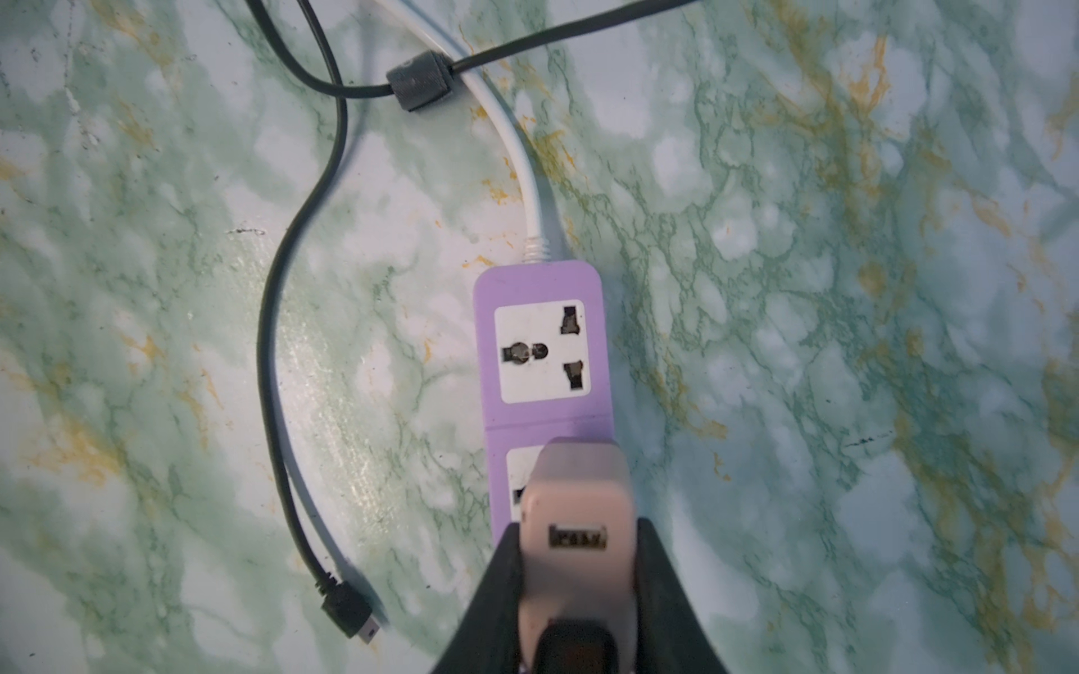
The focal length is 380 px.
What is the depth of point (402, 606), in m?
0.162
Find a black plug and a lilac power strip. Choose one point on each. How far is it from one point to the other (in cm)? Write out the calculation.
Black plug: at (346, 607), depth ≈ 15.5 cm
Lilac power strip: at (541, 331), depth ≈ 13.5 cm
Difference across the image ≈ 13.5 cm
Depth difference = 15.5 − 13.5 = 2.0 cm
Straight-line distance = √(difference across the image² + depth difference²) = √(13.5² + 2.0²) = 13.6 cm
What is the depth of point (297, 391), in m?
0.160
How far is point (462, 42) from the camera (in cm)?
16.4
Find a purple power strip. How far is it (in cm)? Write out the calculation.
Pixel: (522, 424)
Opposite edges: (482, 405), (610, 395)
Apparent span = √((610 − 482)² + (405 − 395)²) = 128 px
Actual span ≈ 4.6 cm
Distance = focal length × actual span / apparent span = 380 × 4.6 / 128 = 13.7 cm
